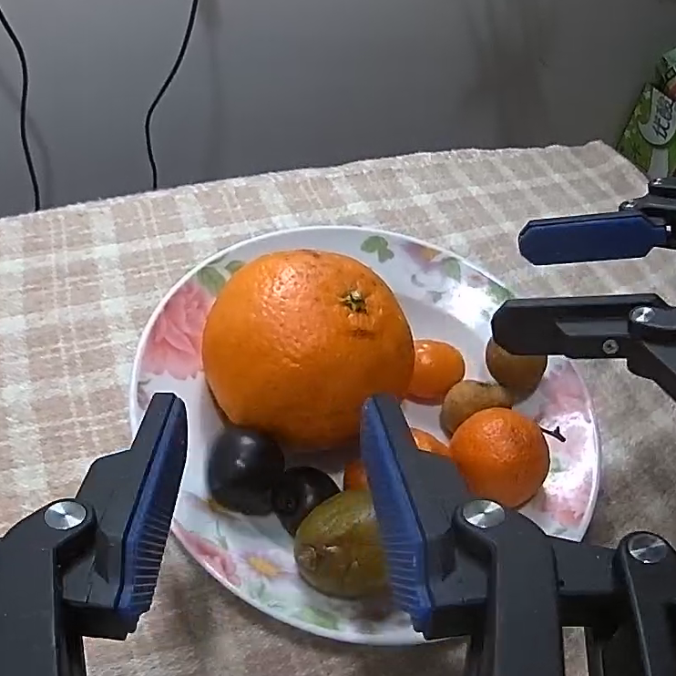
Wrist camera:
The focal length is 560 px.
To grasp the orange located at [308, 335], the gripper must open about seven centimetres.
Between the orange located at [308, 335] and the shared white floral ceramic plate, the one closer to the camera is the orange.
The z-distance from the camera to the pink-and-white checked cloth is twenty-one centimetres.
